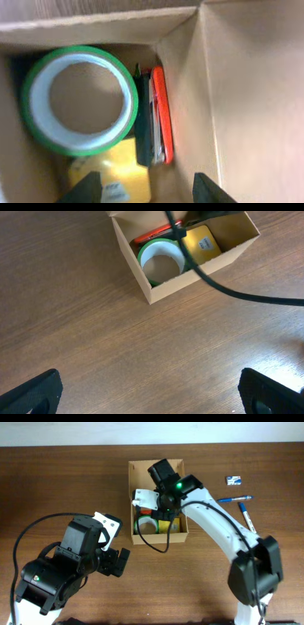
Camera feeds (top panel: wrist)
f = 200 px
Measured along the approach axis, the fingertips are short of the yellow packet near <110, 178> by 8.4 cm.
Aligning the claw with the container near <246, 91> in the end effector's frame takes 6.9 cm right and 2.6 cm up.
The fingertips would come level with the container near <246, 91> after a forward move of 5.8 cm.
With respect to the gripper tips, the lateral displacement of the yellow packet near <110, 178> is 3.9 cm left.
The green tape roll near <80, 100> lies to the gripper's left.
